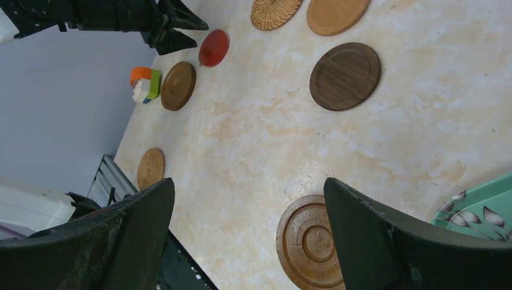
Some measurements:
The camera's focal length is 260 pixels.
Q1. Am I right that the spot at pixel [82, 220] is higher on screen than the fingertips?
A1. no

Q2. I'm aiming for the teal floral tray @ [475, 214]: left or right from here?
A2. right

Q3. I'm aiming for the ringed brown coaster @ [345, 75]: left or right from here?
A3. right

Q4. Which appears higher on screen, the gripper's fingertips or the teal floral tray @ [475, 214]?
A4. the gripper's fingertips

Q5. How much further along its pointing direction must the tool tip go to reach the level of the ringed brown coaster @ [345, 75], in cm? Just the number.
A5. 19.6

